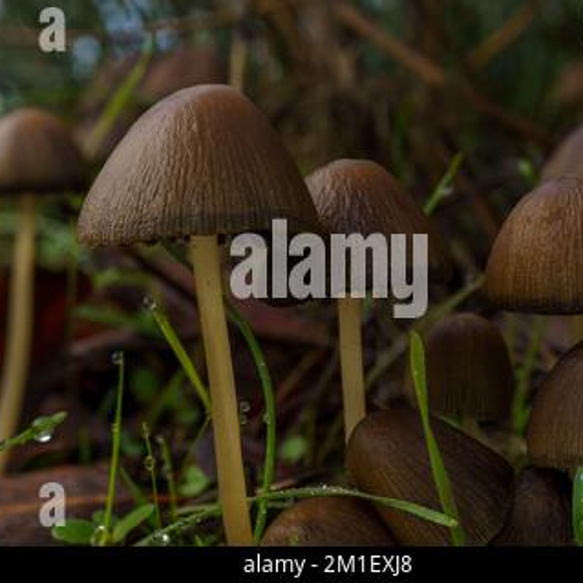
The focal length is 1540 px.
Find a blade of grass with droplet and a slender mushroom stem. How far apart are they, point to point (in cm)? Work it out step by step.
Blade of grass with droplet: at (430, 437), depth ≈ 23.0 cm
Slender mushroom stem: at (222, 390), depth ≈ 24.3 cm
Offset across the image ≈ 3.3 cm
Depth offset = 24.3 - 23.0 = 1.3 cm
Distance = sqrt(offset across the image^2 + depth offset^2) = sqrt(3.3^2 + 1.3^2) = 3.5 cm
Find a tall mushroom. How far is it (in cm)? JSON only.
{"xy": [203, 203], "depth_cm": 22.3}
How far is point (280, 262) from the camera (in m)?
0.247
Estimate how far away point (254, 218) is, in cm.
22.4
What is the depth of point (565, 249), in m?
0.238
